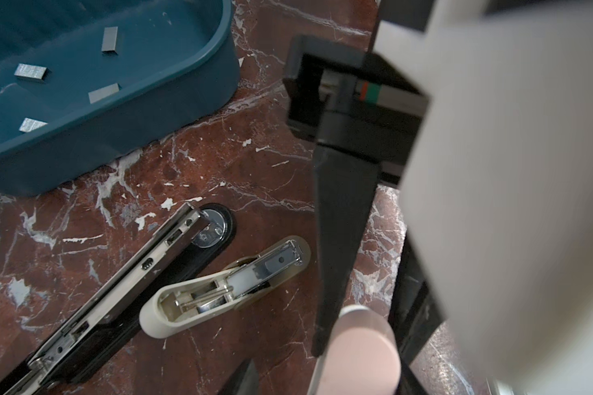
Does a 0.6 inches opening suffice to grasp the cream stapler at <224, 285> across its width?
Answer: No.
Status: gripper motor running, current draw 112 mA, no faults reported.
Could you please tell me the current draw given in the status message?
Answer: 112 mA
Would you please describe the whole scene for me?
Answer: A long black stapler and a shorter cream one lie side by side on a reddish-brown marbled surface, with a blue tub holding a few small metallic strips at the upper left. Black gripper parts and a large, blurry pale shape fill much of the right side, and a rounded pink object is at the bottom.
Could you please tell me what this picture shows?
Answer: A gripper's view of a reddish-brown marbled surface with staplers and a blue tub on it.
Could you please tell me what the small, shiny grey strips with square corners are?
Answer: Strips of staples
